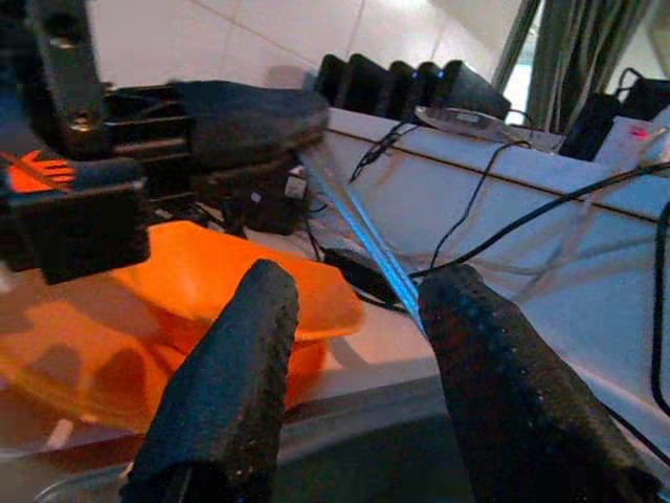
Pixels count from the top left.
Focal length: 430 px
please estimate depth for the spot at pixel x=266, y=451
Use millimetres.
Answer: Approx. 63mm.
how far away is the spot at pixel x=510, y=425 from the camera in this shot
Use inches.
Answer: Approx. 2.5in.
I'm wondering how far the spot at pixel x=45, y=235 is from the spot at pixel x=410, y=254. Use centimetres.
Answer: Approx. 50.6cm.
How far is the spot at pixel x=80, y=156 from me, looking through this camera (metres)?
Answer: Approx. 0.112m.
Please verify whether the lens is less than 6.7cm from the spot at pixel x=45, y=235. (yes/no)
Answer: No.
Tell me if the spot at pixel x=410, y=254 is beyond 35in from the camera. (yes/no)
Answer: No.
